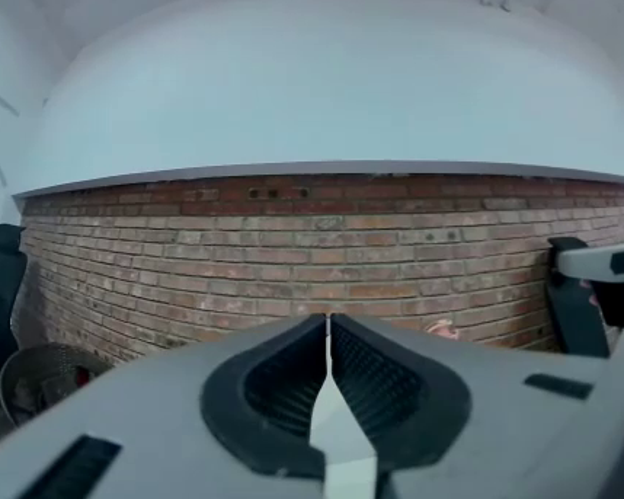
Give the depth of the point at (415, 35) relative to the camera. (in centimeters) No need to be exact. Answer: Estimated at 64 cm.
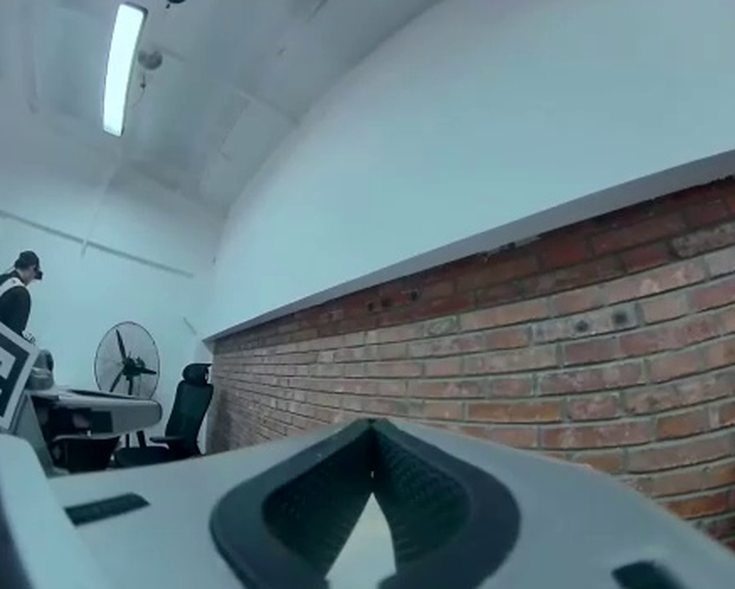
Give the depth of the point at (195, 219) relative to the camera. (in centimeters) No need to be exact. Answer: Estimated at 266 cm.
